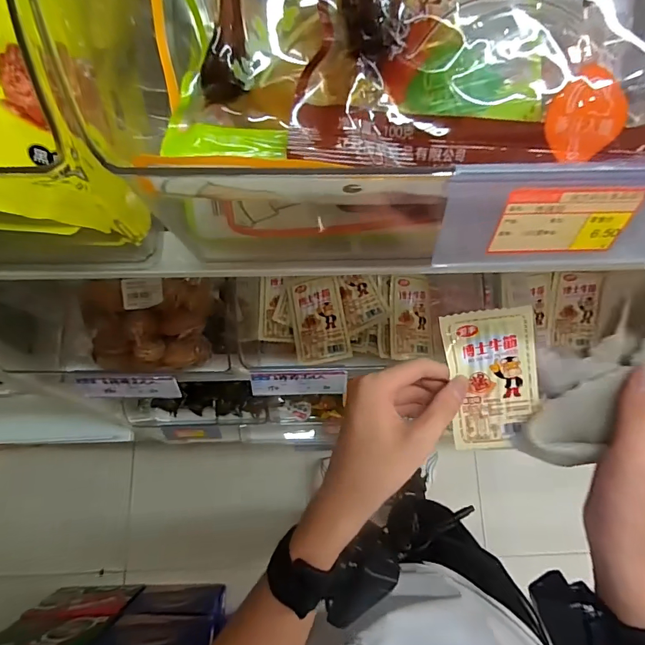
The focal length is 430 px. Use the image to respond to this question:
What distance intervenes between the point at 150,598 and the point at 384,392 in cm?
133.9

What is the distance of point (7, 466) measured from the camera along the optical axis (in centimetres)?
162.5

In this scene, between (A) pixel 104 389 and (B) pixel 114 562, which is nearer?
(A) pixel 104 389

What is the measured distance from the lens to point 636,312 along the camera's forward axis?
299 mm

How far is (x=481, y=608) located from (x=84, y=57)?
55.7 cm

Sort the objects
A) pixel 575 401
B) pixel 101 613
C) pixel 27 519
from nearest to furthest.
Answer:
pixel 575 401 → pixel 101 613 → pixel 27 519

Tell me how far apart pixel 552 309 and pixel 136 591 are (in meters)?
1.488

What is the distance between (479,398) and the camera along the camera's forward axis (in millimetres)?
345

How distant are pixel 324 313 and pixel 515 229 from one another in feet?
1.229

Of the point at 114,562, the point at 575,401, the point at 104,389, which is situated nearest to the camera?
the point at 575,401

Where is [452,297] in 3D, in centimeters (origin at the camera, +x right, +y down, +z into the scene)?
(16.9, -3.3, 55.6)

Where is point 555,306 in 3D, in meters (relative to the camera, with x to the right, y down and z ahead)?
(0.298, -0.021, 0.546)

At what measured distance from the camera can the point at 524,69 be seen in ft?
0.520

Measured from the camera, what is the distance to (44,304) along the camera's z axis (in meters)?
0.548

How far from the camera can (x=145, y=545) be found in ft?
4.824

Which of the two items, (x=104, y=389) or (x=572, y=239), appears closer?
(x=572, y=239)

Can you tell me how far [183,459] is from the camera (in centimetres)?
159.9

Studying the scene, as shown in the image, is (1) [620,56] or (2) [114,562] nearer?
(1) [620,56]

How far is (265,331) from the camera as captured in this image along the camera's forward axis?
0.547 metres

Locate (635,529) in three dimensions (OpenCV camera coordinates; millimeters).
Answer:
(204, 135, 278)

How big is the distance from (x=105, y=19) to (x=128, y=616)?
143.6 centimetres

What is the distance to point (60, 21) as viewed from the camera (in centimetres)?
18.8

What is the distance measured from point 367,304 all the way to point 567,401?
0.840 feet
